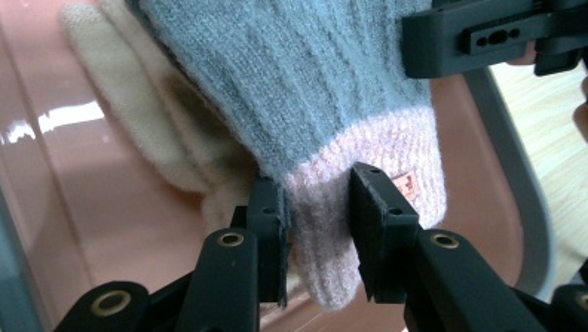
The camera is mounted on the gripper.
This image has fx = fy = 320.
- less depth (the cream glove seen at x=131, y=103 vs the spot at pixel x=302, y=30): the spot at pixel x=302, y=30
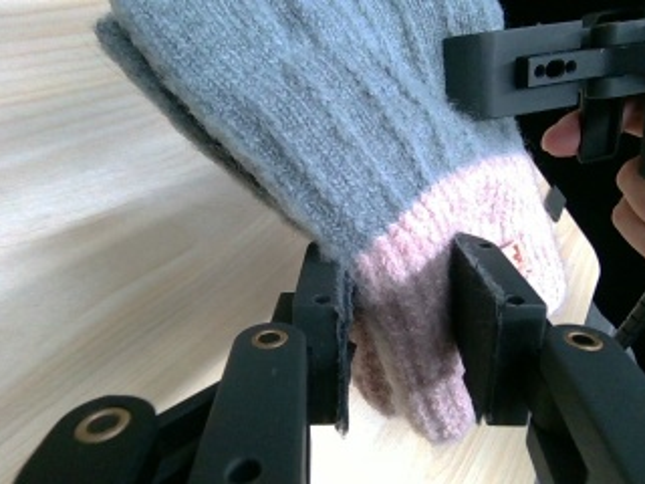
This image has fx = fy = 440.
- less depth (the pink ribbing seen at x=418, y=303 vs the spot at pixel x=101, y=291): the pink ribbing seen at x=418, y=303
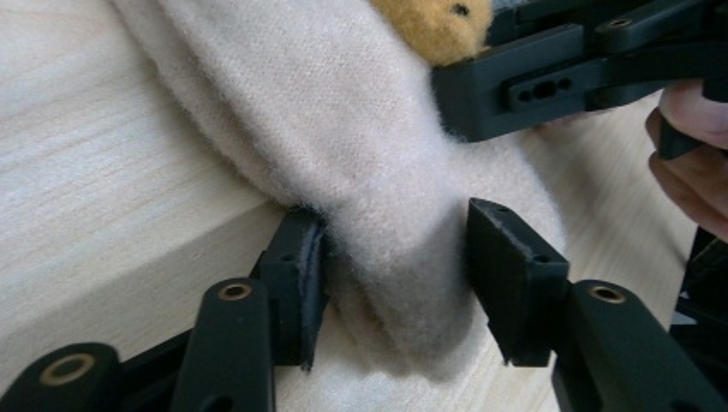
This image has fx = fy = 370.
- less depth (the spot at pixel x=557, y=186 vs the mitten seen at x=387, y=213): the mitten seen at x=387, y=213
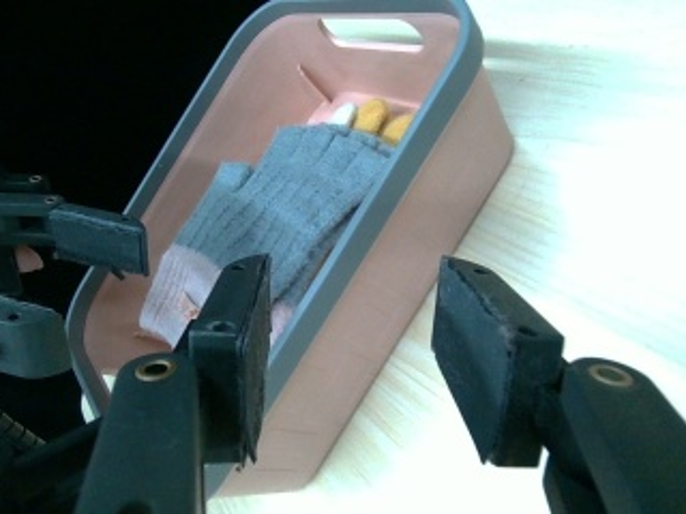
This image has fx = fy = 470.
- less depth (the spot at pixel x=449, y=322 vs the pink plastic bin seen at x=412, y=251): the spot at pixel x=449, y=322
